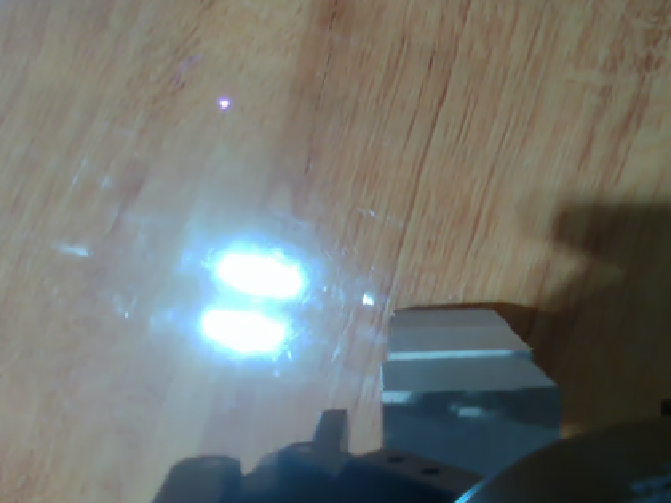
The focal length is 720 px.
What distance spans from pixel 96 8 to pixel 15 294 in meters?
0.162

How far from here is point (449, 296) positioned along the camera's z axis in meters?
0.390

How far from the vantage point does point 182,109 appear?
0.401m

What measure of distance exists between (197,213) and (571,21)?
229 millimetres

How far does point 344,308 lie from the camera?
0.394 meters

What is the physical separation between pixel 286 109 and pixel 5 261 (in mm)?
174

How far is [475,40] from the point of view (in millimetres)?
390

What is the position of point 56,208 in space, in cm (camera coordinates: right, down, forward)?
(-15.2, -2.4, 40.5)

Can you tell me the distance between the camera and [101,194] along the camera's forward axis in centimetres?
40.3

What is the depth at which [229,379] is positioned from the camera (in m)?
0.397

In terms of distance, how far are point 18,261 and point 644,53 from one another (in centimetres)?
35.9

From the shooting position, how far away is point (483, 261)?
0.388 m

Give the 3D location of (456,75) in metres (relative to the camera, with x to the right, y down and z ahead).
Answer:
(0.066, -0.096, 0.390)

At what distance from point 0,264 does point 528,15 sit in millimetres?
318

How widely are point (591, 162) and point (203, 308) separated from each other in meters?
0.226

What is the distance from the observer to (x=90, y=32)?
40.5cm

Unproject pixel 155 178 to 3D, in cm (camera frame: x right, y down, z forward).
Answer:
(-9.8, -4.0, 40.1)

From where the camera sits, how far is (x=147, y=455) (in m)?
0.400
